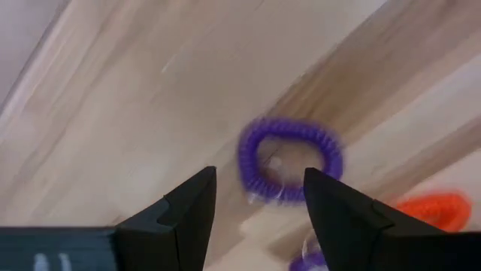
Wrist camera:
Switching this landscape shot to portrait by rotating it 90 degrees to the left, is the orange spring keychain at [441, 209] above or below the purple spring keychain at [286, 129]?
above
Counting pixel rows from the top of the image, which of the orange spring keychain at [441, 209] or the purple spring keychain at [286, 129] has the lower row index?
the purple spring keychain
If the orange spring keychain at [441, 209] were shoved to the right across the picture, would it head toward the edge or the middle?
the edge
